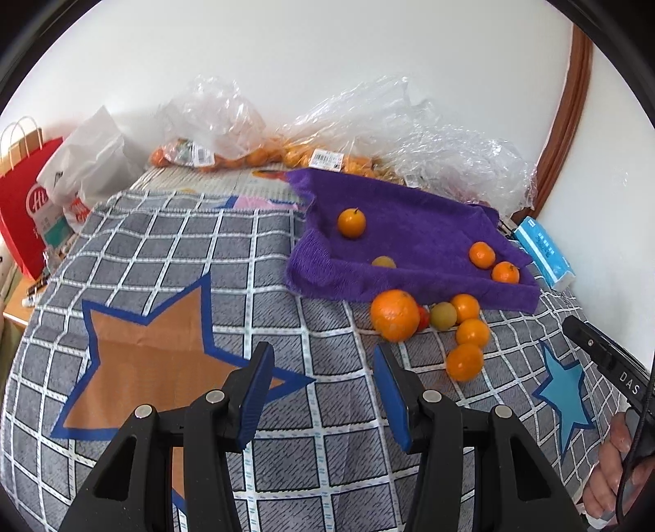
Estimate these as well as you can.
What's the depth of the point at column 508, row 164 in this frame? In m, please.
~0.328 meters
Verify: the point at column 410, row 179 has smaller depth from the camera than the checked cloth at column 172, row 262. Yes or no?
No
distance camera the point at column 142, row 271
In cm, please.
~19.0 centimeters
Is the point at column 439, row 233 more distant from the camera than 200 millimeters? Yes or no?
Yes
